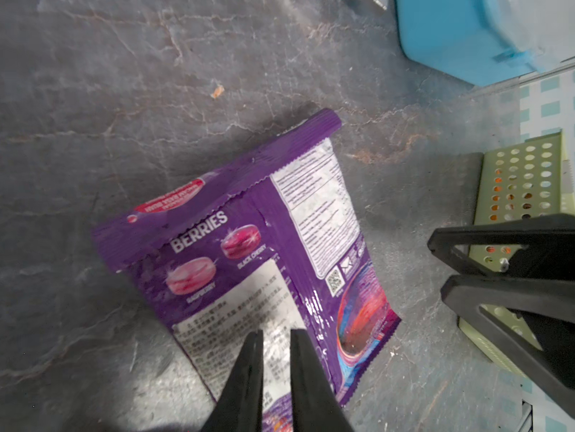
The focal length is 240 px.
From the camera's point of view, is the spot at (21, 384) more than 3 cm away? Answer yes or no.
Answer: Yes
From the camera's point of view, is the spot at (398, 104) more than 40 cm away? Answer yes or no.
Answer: No
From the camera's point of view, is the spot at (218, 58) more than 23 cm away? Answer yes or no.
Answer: No
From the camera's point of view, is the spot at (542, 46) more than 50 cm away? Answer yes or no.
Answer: No
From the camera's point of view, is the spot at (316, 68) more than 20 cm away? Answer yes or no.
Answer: No
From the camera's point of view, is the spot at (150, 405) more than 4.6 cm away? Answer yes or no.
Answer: Yes
